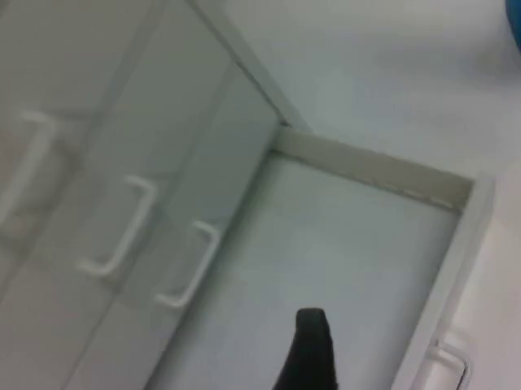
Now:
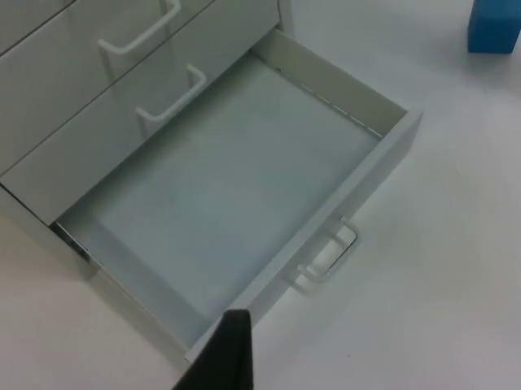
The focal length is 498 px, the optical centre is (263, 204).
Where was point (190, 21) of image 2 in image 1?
[180, 182]
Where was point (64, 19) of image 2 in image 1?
[29, 269]
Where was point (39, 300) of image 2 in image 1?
out of view
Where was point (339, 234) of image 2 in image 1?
[440, 354]
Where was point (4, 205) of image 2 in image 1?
out of view
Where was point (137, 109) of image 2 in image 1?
[156, 297]
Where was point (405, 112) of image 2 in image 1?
[473, 181]
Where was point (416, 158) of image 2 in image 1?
[504, 221]
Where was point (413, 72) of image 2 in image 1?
[462, 110]
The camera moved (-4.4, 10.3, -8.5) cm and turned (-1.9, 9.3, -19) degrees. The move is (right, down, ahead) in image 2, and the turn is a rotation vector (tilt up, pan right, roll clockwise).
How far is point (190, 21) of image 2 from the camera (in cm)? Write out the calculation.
In image 1: (180, 182)
Lens distortion: small
Corrected for the turn = (180, 182) rotated by (1.9, -9.3, 19) degrees = (110, 124)
Shift in y = 124 − 21 = 103 px
Pixels from centre = 124 − 204 = -80 px
Depth = (focal length × move down − pixels from centre × move ahead) ÷ shift = (498 × 10.3 − (-80) × (-8.5)) ÷ 103 = (5129.4 − 680) ÷ 103 = 4449.4 ÷ 103 = 43.2 cm
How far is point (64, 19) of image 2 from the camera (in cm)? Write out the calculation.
In image 1: (29, 269)
Lens distortion: small
Corrected for the turn = (29, 269) rotated by (1.9, -9.3, 19) degrees = (-84, 157)
Shift in x = -84 − 64 = -148 px
Pixels from centre = -84 − 263 = -347 px
Depth = (focal length × move right − pixels from centre × move ahead) ÷ shift = (498 × (-4.4) − (-347) × (-8.5)) ÷ (-148) = (-2191.2 − 2949.5) ÷ (-148) = -5140.7 ÷ (-148) = 34.7 cm
